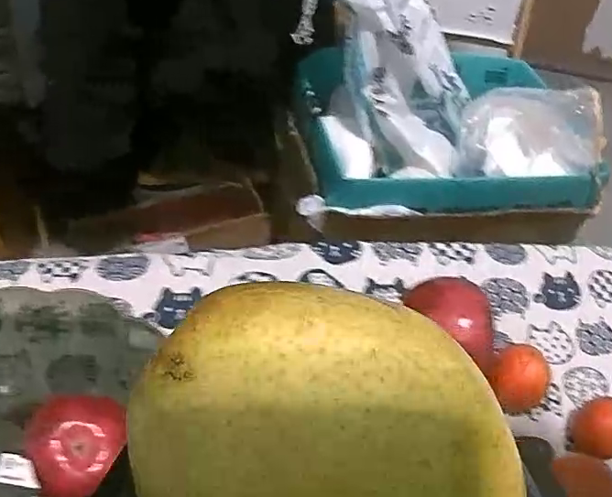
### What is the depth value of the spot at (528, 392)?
34.1cm

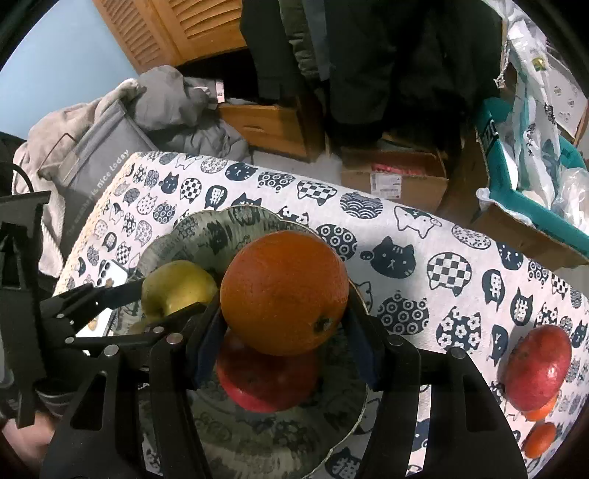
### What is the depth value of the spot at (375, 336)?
7.7cm

